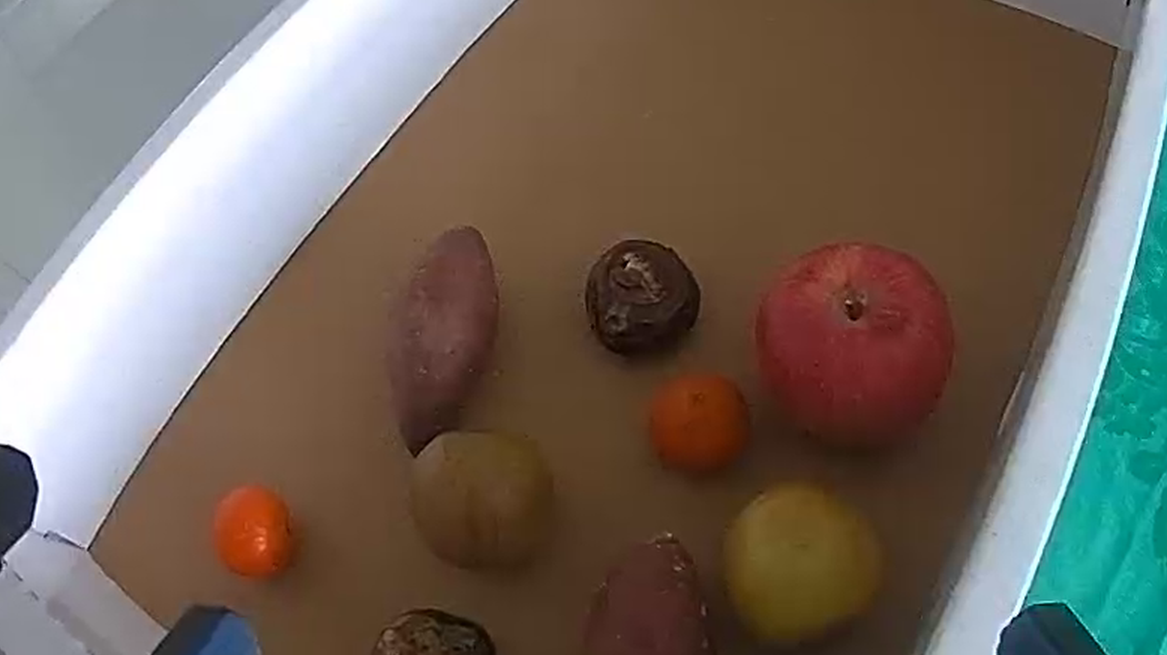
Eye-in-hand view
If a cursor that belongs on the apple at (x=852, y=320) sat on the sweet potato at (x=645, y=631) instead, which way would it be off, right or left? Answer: left
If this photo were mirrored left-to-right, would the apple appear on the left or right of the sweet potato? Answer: left
